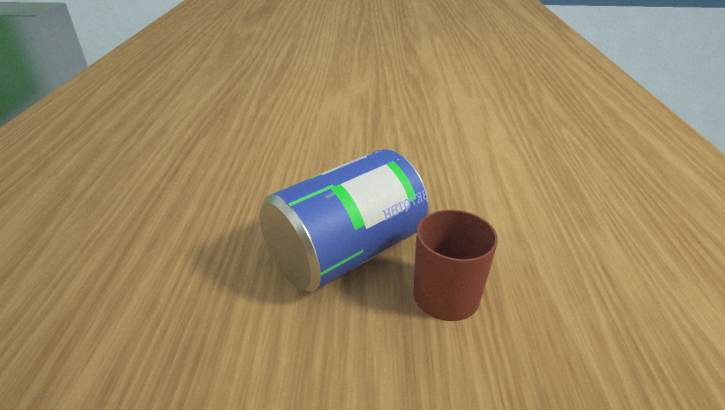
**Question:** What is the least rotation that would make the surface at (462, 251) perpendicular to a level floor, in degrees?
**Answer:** 2 degrees

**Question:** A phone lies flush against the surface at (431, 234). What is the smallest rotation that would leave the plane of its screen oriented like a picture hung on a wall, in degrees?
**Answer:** 2 degrees

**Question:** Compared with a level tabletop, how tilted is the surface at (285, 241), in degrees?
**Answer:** 90 degrees

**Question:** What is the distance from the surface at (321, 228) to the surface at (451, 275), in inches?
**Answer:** 3 inches

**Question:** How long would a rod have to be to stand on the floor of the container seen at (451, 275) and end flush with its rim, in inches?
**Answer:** 2 inches

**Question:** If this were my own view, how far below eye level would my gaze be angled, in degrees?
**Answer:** 36 degrees

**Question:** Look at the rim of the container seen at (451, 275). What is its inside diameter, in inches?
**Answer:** 2 inches

